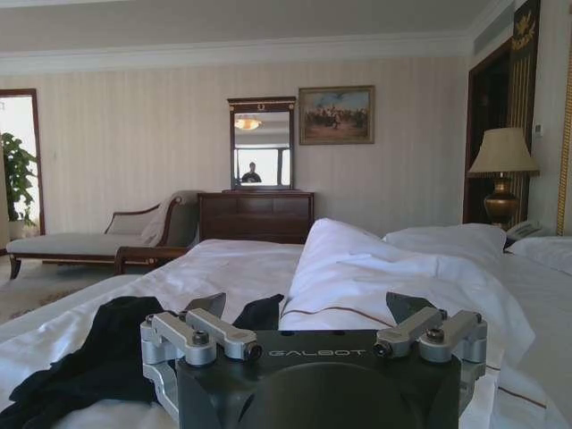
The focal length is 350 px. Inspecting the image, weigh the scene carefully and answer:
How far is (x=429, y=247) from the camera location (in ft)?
3.333

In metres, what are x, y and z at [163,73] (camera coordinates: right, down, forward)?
(-1.363, -1.601, 3.853)

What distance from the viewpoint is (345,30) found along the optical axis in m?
3.457

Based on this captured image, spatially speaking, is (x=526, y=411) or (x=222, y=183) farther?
(x=222, y=183)

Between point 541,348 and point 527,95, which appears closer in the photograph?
point 541,348

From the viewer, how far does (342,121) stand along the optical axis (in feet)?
12.126

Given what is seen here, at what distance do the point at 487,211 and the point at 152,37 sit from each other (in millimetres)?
3495

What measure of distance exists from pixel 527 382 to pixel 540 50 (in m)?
2.772

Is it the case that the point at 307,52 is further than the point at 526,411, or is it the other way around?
the point at 307,52

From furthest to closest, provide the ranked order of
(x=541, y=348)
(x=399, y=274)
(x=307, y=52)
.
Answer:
1. (x=307, y=52)
2. (x=541, y=348)
3. (x=399, y=274)

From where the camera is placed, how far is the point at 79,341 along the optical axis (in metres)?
0.725

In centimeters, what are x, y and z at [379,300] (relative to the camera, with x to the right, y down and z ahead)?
(13.2, 11.6, 50.0)

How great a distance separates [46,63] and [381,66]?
3729 millimetres

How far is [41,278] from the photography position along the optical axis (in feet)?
11.631

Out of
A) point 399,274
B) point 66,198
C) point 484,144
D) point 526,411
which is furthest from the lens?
point 66,198

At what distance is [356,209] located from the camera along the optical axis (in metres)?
3.774

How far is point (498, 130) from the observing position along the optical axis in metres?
2.354

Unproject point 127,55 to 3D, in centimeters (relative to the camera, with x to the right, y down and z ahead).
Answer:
(-176.9, -181.1, 387.3)

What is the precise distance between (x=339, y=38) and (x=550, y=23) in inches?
74.72

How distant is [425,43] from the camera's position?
3.539 meters

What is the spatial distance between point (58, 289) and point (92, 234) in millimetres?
851

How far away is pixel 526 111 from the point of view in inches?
97.20

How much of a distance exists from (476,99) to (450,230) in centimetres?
283.4
